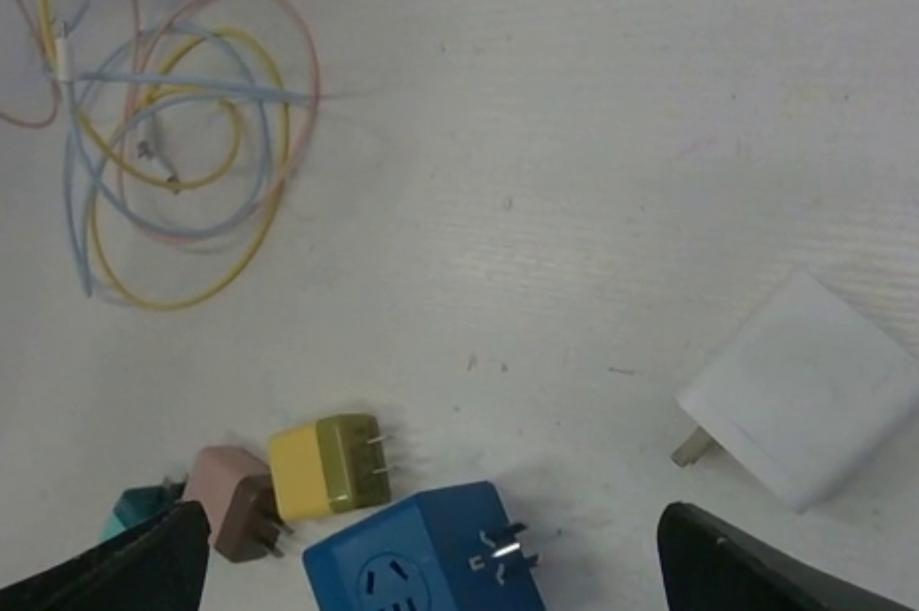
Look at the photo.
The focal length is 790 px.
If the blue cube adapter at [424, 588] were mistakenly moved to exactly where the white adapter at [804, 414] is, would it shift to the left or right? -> right
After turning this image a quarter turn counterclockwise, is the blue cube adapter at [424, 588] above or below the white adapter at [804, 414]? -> below
